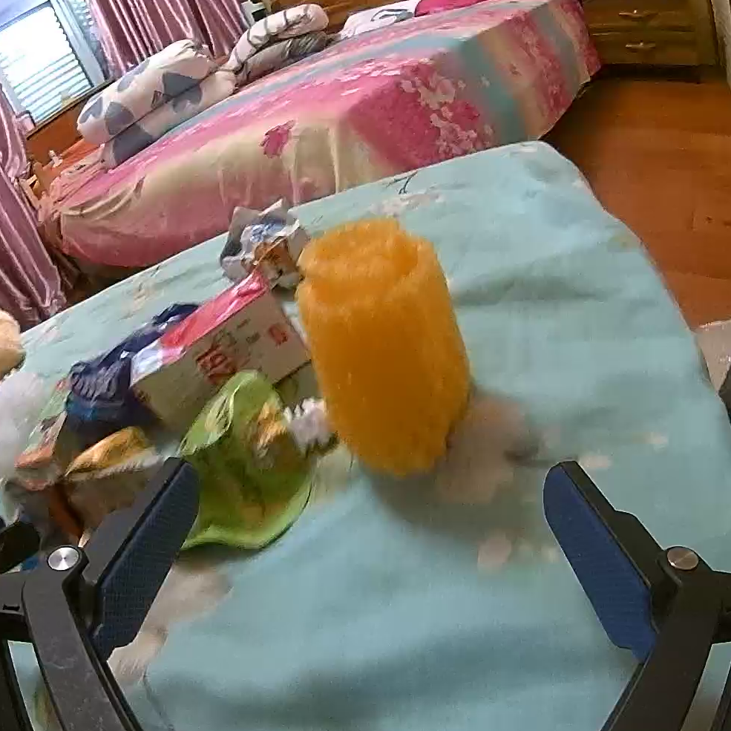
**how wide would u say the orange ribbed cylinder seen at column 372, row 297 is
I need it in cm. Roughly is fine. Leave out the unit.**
5

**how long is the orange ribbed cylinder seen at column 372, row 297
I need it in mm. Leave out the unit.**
84

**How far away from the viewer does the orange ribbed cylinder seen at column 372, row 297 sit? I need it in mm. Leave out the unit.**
124

